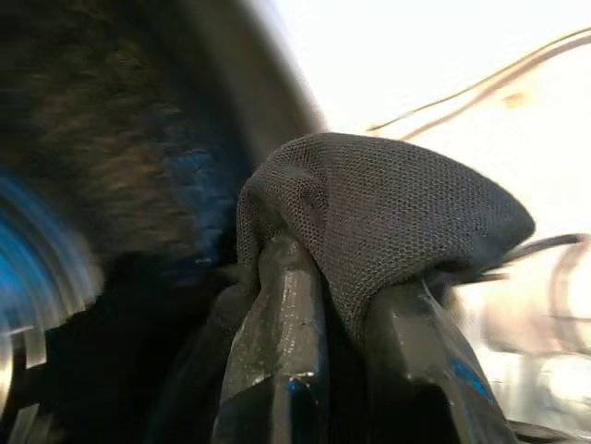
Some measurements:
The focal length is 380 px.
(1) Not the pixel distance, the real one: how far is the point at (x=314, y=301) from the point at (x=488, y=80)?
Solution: Approx. 39.1 cm.
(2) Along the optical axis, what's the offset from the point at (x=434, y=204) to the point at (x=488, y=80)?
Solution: Approx. 30.3 cm.
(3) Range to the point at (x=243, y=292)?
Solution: Approx. 11.2 cm.
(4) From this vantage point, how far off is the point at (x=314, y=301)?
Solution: Approx. 6.7 cm.
